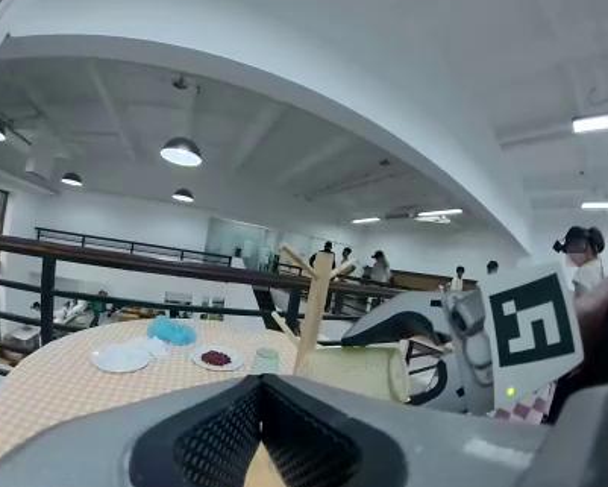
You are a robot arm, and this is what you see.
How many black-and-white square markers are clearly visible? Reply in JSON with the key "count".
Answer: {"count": 1}
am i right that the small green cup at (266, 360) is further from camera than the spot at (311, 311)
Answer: yep
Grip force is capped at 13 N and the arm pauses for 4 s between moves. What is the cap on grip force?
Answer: The grip force is capped at 13 N.
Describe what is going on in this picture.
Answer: A gripper is held near a table with a checked cloth, plates and a branching stand, in a large indoor space with railings and several people in the background.
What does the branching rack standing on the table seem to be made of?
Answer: It seems to be made of light-coloured wood.
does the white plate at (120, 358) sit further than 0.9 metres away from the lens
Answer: nope
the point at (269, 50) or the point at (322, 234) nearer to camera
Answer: The point at (269, 50) is closest.
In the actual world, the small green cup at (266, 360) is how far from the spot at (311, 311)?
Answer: I get 0.29 metres.
